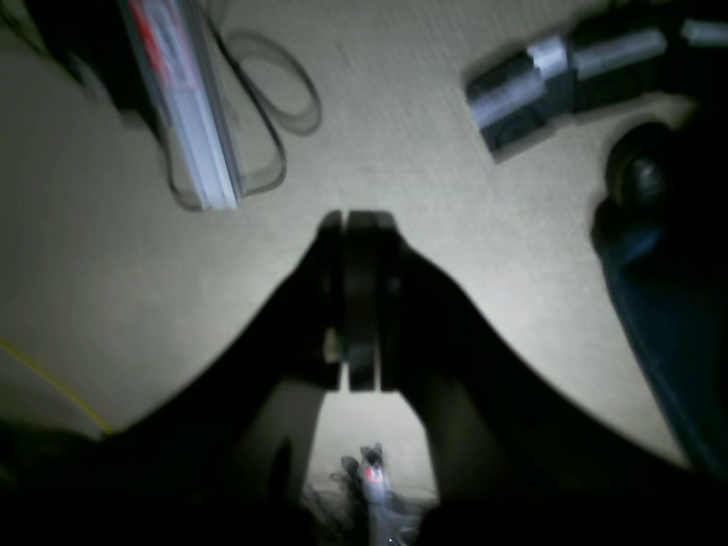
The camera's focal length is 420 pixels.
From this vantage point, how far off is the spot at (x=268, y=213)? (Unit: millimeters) 828
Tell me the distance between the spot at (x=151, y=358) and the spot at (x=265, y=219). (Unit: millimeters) 573
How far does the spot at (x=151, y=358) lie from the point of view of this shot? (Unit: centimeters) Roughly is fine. 112
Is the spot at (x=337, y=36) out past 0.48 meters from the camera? Yep
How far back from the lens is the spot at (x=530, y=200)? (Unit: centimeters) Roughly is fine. 77
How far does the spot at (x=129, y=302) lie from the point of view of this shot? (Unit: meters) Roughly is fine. 1.00
